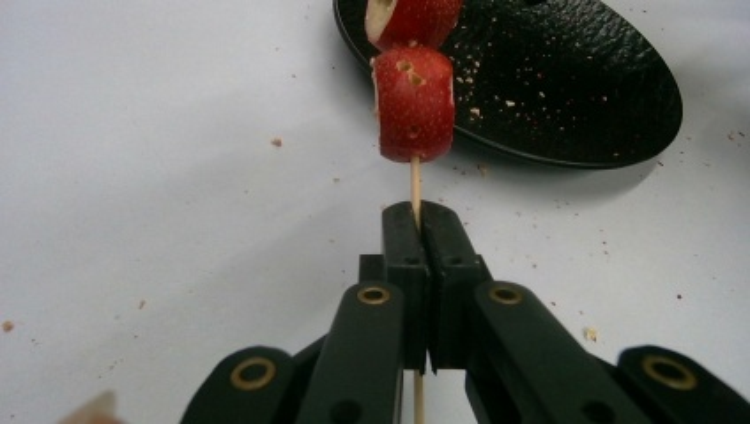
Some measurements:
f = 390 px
From this photo, how wide is the red fruit slice at column 413, row 69 in centimeters? Number only. 1.9
which one is more distant the black textured plate or the red fruit slice at column 413, row 69 black textured plate
What distance is the thin wooden skewer at column 414, row 159 from the camera at in centimeters? Number only. 9.9
